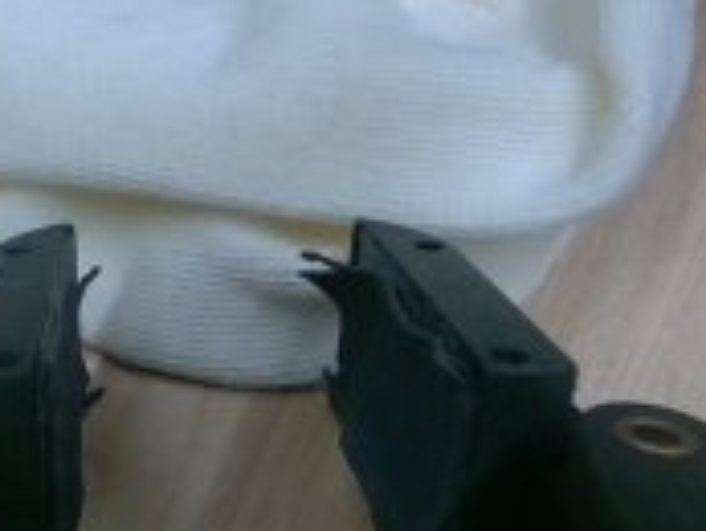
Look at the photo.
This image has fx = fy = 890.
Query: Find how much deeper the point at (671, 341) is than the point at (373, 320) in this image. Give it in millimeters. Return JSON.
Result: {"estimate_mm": 32}
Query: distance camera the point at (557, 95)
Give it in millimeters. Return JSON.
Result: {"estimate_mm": 108}
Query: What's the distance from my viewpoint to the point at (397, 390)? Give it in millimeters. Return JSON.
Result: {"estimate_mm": 85}
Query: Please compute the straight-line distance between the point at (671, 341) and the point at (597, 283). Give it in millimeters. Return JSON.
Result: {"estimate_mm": 11}
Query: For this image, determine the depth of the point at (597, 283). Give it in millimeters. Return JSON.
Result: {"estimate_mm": 124}
